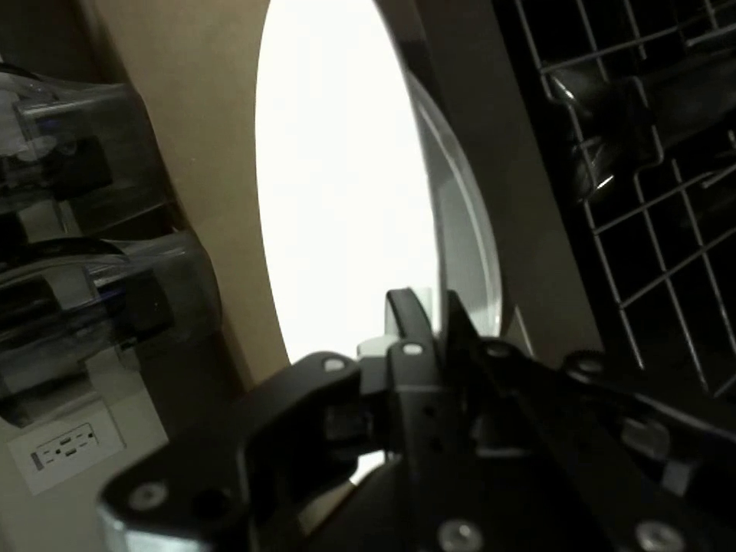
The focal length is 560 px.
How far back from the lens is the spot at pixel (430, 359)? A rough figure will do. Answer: Around 13 cm.
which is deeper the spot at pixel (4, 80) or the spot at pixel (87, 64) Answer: The spot at pixel (87, 64).
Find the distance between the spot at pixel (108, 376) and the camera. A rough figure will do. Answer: Around 65 cm.
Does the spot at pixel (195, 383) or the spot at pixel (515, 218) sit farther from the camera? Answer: The spot at pixel (195, 383).
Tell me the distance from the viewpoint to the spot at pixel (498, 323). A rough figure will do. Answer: Around 22 cm.
